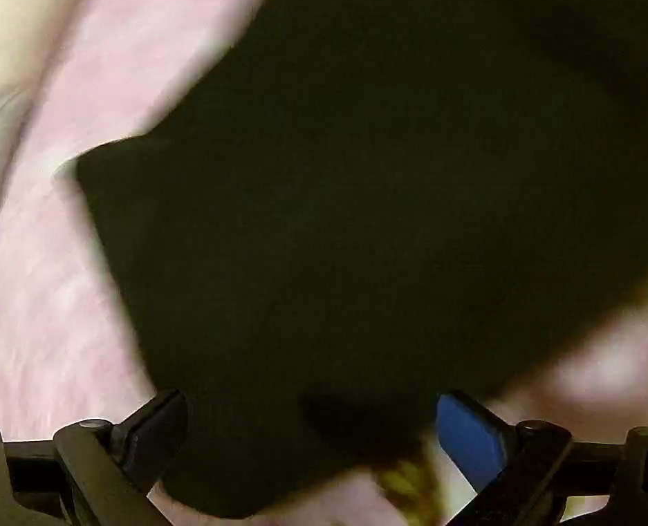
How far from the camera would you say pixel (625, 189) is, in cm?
Roughly 18.4 cm.
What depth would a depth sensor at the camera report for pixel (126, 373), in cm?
Roughly 40.3 cm.
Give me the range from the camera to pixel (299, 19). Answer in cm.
Roughly 29.5 cm.
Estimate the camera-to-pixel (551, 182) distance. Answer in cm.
Roughly 20.0 cm.
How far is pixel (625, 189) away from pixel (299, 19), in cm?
Roughly 20.9 cm.
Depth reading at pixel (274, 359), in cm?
Roughly 28.2 cm.
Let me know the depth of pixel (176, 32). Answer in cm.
Roughly 39.6 cm.
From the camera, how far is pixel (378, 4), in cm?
Roughly 26.1 cm.
